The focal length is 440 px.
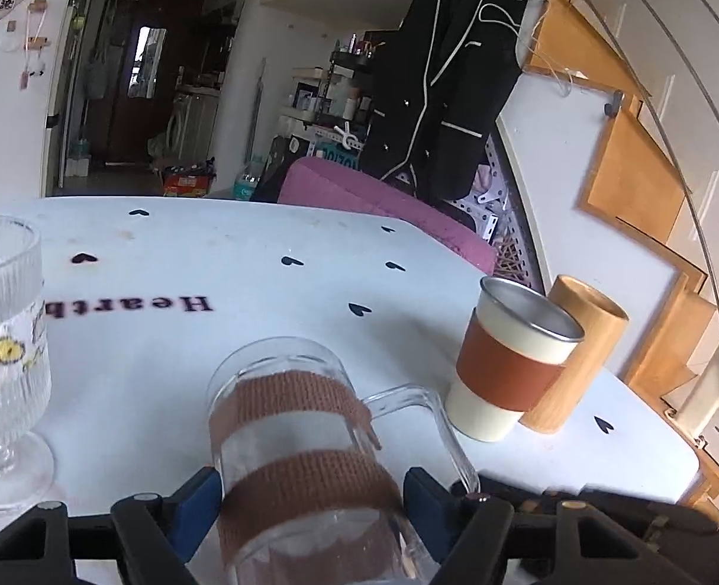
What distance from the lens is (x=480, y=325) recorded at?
287 mm

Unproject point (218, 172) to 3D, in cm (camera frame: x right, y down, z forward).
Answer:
(-82.2, -74.7, 251.7)

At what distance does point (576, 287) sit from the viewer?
0.352 meters

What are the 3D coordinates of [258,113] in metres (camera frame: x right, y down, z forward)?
(-0.534, -1.027, 2.308)

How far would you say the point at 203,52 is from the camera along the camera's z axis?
12.184 feet

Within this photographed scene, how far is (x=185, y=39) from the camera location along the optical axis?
3.622 metres

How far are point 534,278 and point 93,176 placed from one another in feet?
12.238

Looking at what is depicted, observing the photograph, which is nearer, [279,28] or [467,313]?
[467,313]

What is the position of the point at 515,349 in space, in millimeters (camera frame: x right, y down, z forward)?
(99, 32, 265)

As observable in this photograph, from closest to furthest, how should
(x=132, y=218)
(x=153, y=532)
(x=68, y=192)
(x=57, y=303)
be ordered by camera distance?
(x=153, y=532), (x=57, y=303), (x=132, y=218), (x=68, y=192)

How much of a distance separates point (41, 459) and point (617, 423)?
50.8cm

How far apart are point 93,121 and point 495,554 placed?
453.7 cm

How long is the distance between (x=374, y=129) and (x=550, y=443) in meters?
1.015

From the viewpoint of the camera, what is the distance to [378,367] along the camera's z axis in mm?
355

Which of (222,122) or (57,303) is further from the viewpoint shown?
(222,122)

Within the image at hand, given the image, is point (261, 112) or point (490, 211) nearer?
point (490, 211)

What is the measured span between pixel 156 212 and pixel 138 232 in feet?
0.294

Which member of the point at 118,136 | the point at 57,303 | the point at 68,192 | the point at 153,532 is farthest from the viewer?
the point at 118,136

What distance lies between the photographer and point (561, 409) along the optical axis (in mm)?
332

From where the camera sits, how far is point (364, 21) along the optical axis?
6.327 feet

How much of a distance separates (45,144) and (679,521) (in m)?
2.669

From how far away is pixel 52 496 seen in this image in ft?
0.512

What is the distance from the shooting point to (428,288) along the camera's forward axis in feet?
1.865
